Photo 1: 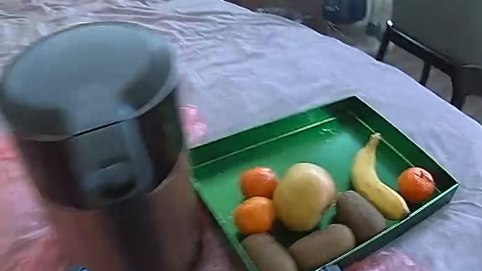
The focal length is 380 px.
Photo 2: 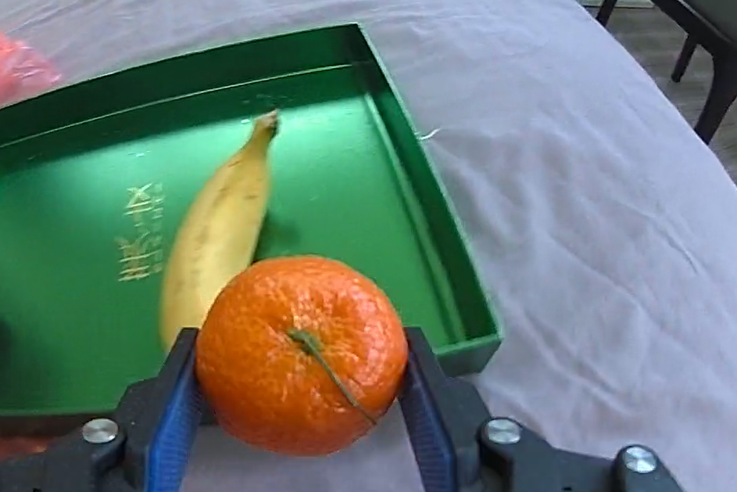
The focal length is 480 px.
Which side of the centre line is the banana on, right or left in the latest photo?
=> left
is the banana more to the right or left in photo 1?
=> right
